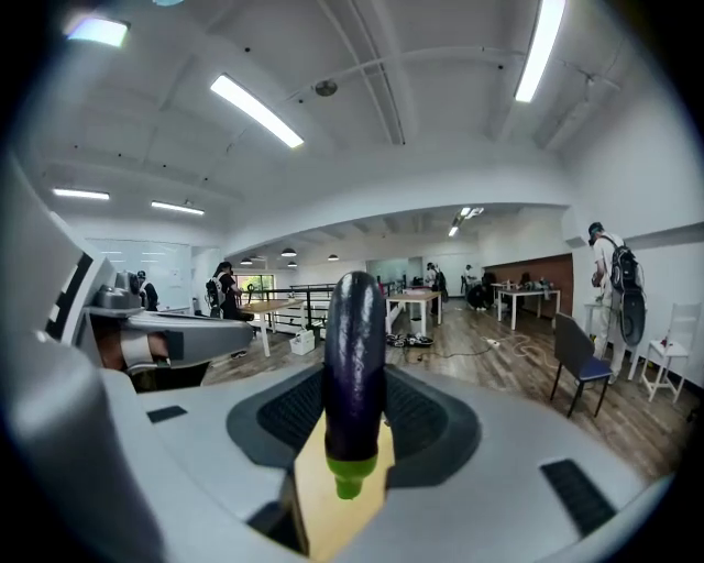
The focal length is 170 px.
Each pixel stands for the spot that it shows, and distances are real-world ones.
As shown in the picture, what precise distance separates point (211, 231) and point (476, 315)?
8.197 metres

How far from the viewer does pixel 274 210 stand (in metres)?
3.495

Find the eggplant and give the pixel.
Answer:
(354, 359)

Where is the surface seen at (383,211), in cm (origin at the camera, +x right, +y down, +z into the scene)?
(47.3, -117.7, 259.5)

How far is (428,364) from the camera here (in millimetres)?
1911

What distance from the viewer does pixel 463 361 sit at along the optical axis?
184.6 cm

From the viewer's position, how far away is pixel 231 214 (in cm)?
422.1

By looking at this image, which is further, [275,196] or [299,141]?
[275,196]

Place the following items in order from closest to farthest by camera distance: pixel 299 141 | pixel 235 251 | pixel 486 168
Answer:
pixel 299 141, pixel 486 168, pixel 235 251

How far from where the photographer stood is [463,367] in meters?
1.693

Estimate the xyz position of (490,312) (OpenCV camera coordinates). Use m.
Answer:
(4.039, 0.905, 4.099)

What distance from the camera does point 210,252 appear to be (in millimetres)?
4223

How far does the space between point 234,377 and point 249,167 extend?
402.9 cm

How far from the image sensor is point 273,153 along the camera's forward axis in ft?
8.536

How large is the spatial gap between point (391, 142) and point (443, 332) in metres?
3.746

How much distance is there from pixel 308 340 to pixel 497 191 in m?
3.845

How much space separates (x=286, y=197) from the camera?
3349 millimetres

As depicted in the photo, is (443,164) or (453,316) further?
(453,316)
